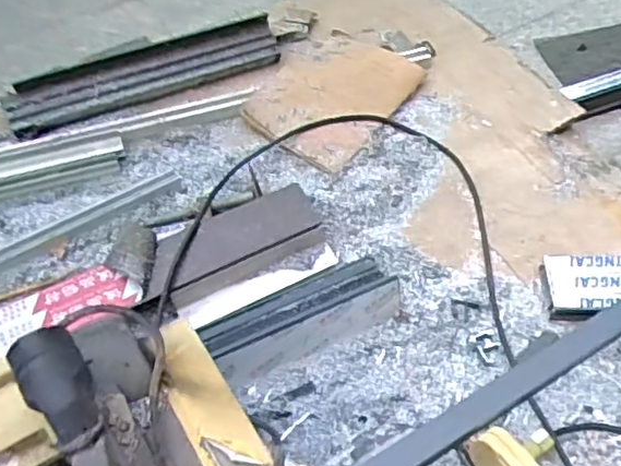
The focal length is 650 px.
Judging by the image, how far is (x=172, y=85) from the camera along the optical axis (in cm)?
106.8

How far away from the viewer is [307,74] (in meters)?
1.03

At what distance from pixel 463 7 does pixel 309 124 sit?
1.46m

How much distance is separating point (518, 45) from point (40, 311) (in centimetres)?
188.1

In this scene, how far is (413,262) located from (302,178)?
208 millimetres

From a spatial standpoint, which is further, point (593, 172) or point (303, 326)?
point (593, 172)

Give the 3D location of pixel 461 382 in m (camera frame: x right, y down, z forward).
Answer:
(0.179, 0.177, 0.773)

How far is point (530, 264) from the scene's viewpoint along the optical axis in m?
0.86

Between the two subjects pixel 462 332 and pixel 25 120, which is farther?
pixel 25 120

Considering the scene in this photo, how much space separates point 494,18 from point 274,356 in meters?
1.83

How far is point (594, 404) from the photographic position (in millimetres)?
745

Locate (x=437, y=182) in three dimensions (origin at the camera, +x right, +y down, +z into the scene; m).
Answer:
(0.183, -0.073, 0.944)

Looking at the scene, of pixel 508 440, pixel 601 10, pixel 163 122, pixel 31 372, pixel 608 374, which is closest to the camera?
pixel 31 372

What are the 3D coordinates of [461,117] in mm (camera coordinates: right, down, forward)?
(234, -180, 1017)

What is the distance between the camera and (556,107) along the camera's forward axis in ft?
3.34

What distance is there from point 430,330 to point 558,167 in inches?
13.13

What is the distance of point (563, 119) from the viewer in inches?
39.37

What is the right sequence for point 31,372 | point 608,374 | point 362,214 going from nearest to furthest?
point 31,372 < point 608,374 < point 362,214

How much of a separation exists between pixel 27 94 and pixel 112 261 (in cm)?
37.9

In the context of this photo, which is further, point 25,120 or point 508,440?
point 25,120

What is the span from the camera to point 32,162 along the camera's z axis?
3.194 feet

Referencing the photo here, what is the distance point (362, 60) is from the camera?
1.05 metres

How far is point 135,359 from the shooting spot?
0.52m
